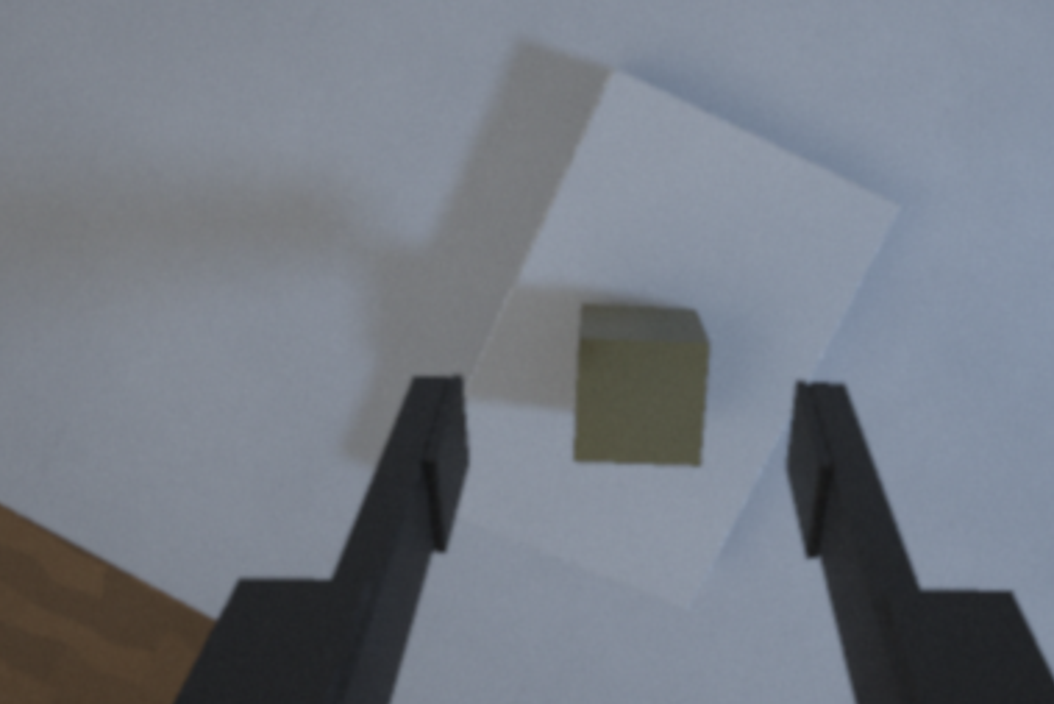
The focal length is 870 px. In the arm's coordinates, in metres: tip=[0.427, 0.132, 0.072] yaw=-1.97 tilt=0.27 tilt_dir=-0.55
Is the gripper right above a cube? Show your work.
Cube: pixel (641, 385)
Where the gripper would land: (622, 352)
Gap right in the image ~ 0.005 m
Gap up in the image ~ -0.009 m
Image right, in the arm's axes = (cos(yaw), sin(yaw)) = (cos(-1.97), sin(-1.97)) = (-0.389, -0.921)
Image up, in the arm's axes = (-sin(yaw), cos(yaw)) = (0.921, -0.389)
Move = gap right * image right + gap up * image up = 0.005 * (-0.389, -0.921) + (-0.009) * (0.921, -0.389) = (-0.010, -0.001) m
Target = tip + move = (0.427, 0.132) + (-0.010, -0.001) = (0.417, 0.131) m
Length of the move = sqrt((-0.010)**2 + (-0.001)**2) = 0.010 m
Lined up (within 0.02 m)? 0.010 < 0.02, so yes
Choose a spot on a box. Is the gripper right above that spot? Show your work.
Box: pixel (677, 246)
Where the gripper would land: (622, 352)
Gap right in the image ~ 0.016 m
Gap up in the image ~ 0.021 m
Image right, in the arm's axes = (cos(yaw), sin(yaw)) = (cos(-1.97), sin(-1.97)) = (-0.389, -0.921)
Image up, in the arm's axes = (-sin(yaw), cos(yaw)) = (0.921, -0.389)
Move = gap right * image right + gap up * image up = 0.016 * (-0.389, -0.921) + 0.021 * (0.921, -0.389) = (0.013, -0.023) m
Target = tip + move = (0.427, 0.132) + (0.013, -0.023) = (0.440, 0.109) m
Length of the move = sqrt(0.013**2 + (-0.023)**2) = 0.026 m
Lined up (within 0.02 m)? 0.026 >= 0.02, so no
